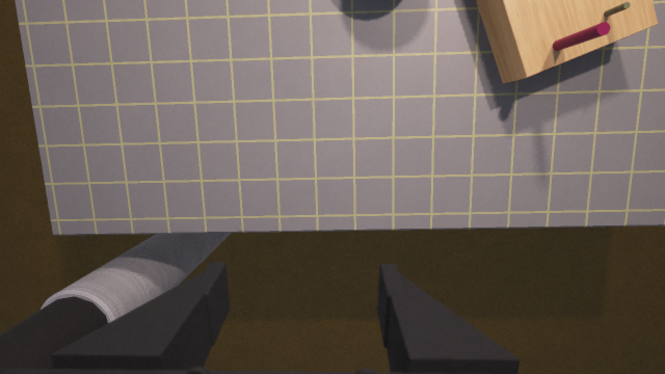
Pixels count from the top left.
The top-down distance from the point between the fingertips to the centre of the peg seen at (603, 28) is 0.233 m.
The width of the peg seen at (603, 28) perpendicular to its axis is 0.009 m.
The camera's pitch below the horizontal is 80°.
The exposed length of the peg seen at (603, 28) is 0.055 m.
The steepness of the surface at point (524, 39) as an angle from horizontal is 0°.
